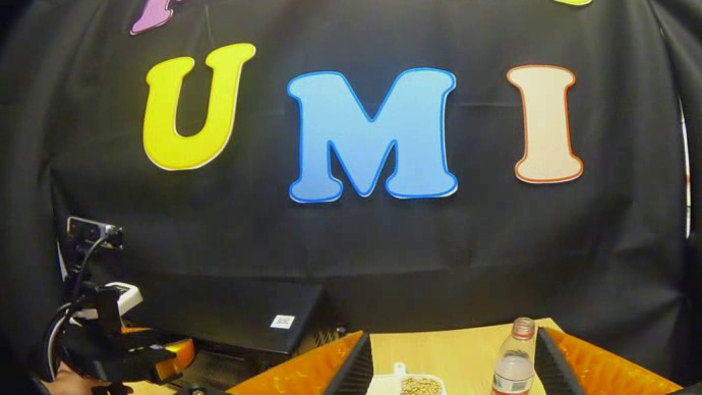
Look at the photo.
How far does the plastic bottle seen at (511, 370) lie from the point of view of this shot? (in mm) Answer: It's 333 mm away.
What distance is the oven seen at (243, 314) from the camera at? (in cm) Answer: Looks like 48.0 cm.
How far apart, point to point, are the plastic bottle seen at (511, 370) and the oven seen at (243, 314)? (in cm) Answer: Looks like 40.7 cm.
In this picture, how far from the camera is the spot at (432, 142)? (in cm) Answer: It's roughly 62.7 cm from the lens.
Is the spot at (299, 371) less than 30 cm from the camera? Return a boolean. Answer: True
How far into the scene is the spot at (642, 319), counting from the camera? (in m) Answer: Maybe 0.533 m.
